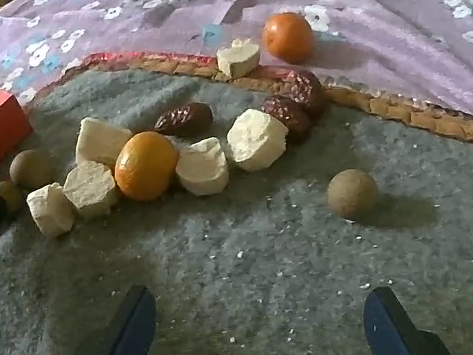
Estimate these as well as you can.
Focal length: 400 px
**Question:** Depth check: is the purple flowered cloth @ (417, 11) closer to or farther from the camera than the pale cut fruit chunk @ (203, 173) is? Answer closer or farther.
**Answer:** farther

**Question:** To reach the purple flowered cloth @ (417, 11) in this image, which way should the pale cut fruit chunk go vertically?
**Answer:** up

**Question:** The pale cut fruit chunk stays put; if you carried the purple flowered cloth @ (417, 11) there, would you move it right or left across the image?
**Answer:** left

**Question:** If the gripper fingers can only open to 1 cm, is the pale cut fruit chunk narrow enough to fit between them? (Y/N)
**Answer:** N.

